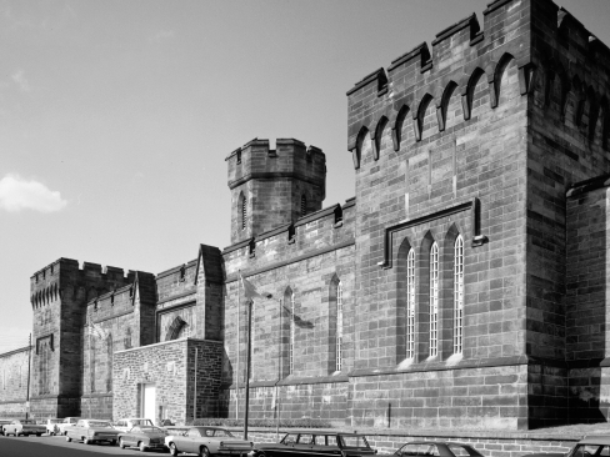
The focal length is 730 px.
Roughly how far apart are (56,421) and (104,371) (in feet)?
16.6

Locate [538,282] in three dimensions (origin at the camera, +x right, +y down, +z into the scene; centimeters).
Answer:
(605, 142, 1926)

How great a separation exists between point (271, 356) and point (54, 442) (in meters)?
11.3

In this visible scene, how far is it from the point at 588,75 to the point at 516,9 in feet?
11.3

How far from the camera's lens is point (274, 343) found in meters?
30.3

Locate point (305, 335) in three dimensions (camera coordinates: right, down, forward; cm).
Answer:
(2, 420, 2872)

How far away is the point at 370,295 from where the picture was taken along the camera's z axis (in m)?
23.4

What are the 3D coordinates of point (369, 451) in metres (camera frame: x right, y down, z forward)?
(1.66, 5.74, 18.77)

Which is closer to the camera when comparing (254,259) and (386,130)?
(386,130)

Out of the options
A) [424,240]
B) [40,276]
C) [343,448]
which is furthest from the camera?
[40,276]

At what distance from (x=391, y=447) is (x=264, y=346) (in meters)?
11.2

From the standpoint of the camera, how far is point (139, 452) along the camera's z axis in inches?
1045

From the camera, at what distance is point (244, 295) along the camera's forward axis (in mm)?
32032

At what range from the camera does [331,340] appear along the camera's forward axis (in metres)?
27.6

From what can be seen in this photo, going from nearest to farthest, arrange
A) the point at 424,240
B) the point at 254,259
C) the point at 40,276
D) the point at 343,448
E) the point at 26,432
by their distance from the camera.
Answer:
the point at 343,448 < the point at 424,240 < the point at 254,259 < the point at 26,432 < the point at 40,276

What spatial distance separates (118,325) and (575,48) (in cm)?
3237

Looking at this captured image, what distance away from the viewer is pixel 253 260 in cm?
3238

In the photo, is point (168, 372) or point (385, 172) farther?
point (168, 372)

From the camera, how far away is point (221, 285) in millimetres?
34565

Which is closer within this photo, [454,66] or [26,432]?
[454,66]

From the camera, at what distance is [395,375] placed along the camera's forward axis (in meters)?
21.9

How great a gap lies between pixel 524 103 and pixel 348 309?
10223 mm

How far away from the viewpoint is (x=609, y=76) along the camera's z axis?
22999mm
